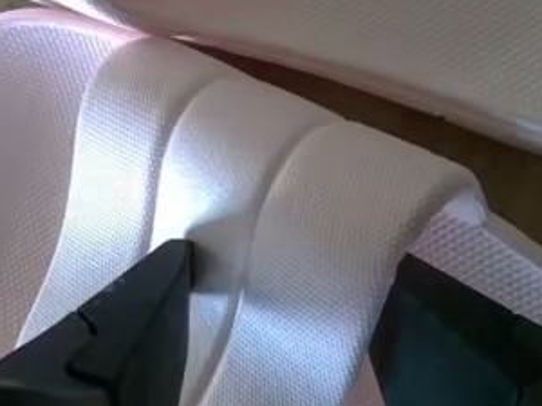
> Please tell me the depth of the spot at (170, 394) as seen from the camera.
3.4 inches
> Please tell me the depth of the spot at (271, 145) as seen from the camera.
3.9 inches
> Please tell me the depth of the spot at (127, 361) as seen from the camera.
2.4 inches
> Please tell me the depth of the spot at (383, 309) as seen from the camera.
3.7 inches
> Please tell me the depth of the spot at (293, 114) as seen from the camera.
4.1 inches
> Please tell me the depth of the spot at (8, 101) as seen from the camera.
5.4 inches
